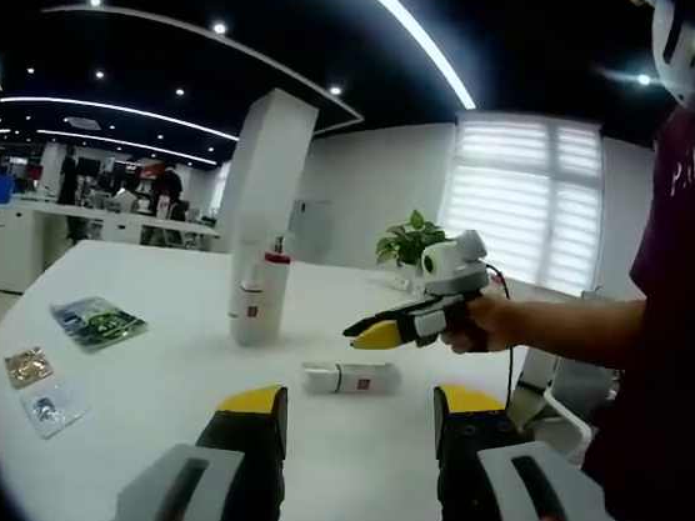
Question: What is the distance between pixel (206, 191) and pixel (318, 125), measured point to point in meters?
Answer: Pixel (318, 125) lies at a distance from pixel (206, 191) of about 2.66 metres.

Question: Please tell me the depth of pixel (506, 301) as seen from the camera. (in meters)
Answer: The distance from the camera to pixel (506, 301) is 0.27 metres.

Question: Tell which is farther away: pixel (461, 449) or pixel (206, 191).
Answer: Between pixel (461, 449) and pixel (206, 191), the greater distance from the camera belongs to pixel (206, 191).

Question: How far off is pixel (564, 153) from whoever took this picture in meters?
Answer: From where the picture was taken, pixel (564, 153) is about 1.71 metres away.

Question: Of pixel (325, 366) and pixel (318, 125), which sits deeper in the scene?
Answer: Looking at pixel (325, 366) and pixel (318, 125), the one further back is pixel (318, 125).

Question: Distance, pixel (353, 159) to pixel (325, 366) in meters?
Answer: The distance from pixel (353, 159) to pixel (325, 366) is 3.31 metres.

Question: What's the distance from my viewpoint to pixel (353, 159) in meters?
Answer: Pixel (353, 159) sits 3.26 metres from the camera.

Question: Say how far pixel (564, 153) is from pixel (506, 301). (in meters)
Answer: Between pixel (564, 153) and pixel (506, 301), the distance is 2.57 metres.

